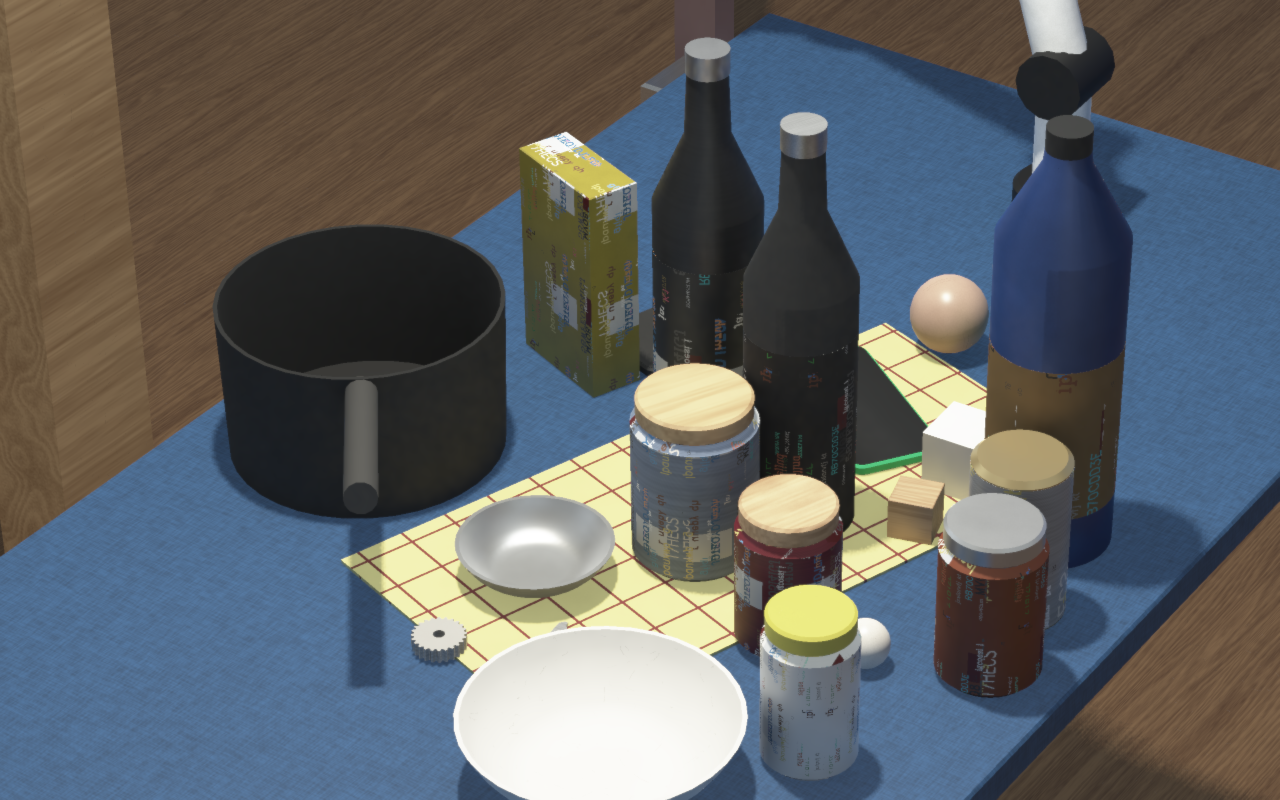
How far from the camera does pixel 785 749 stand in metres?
2.237

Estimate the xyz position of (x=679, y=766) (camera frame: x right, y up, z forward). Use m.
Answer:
(0.024, -0.225, 2.254)

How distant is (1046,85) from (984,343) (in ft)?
0.674

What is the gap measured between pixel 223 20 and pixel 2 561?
2.680 m

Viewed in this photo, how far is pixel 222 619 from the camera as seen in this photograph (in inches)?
94.37

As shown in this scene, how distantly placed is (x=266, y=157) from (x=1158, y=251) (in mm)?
2165

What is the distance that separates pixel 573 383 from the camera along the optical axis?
2625 mm

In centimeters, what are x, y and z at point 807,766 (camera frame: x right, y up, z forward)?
(10.2, -22.4, 223.9)

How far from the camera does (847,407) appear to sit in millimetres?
2410

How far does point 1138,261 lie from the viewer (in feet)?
9.037

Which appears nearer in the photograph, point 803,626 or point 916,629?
point 803,626

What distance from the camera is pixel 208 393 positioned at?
4278 mm

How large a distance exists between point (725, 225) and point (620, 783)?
0.407 m

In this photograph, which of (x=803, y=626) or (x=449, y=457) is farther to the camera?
(x=449, y=457)

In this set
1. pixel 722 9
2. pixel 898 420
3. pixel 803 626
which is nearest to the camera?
pixel 803 626

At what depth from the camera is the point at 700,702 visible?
7.459ft

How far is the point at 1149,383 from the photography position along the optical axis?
2.616 metres

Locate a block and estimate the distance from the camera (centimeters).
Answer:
(915, 510), 244.0 centimeters
